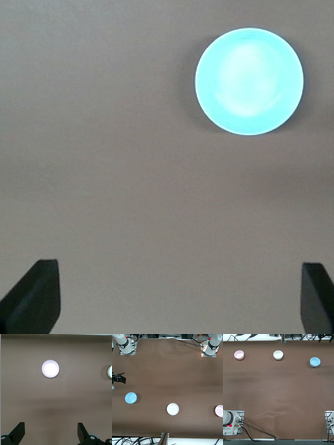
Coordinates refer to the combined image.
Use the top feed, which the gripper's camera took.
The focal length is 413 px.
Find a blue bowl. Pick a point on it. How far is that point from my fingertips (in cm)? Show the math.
Where the fingertips would meet: pixel (184, 271), depth: about 16.4 cm
Blue bowl: pixel (250, 81), depth: about 49.4 cm
Forward = object depth - fingertip depth = 49.4 - 16.4 = 33.0 cm
Right of the fingertips: about 5.8 cm
Down from the fingertips: about -10.8 cm
Distance = sqrt(forward^2 + right^2 + down^2) = sqrt(33.0^2 + 5.8^2 + (-10.8)^2) = 35.2 cm
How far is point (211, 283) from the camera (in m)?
0.559
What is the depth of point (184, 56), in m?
0.498
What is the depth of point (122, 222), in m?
0.549
